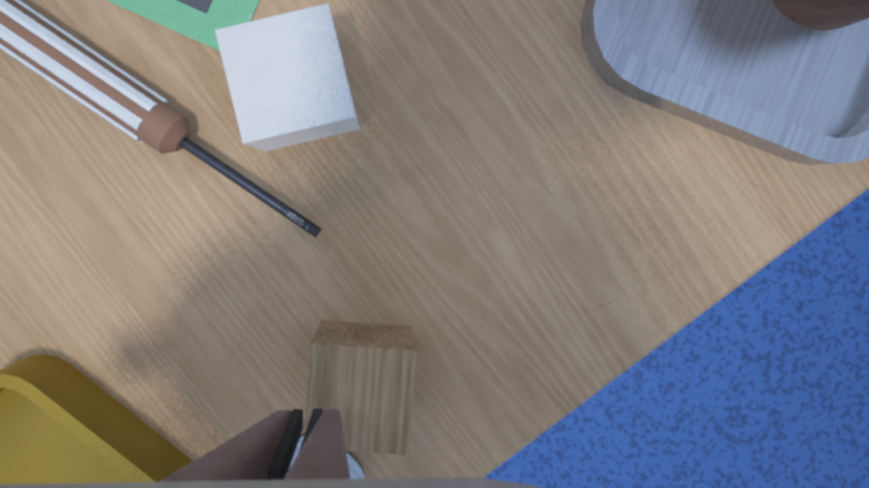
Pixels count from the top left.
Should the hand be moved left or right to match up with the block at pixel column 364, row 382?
The answer is right.
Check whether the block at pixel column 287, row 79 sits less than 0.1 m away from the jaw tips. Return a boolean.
true
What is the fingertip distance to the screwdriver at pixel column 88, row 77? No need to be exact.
Around 10 cm, I'd say.
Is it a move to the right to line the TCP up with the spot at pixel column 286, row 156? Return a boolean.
false
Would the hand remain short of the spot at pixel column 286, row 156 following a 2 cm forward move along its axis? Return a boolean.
true
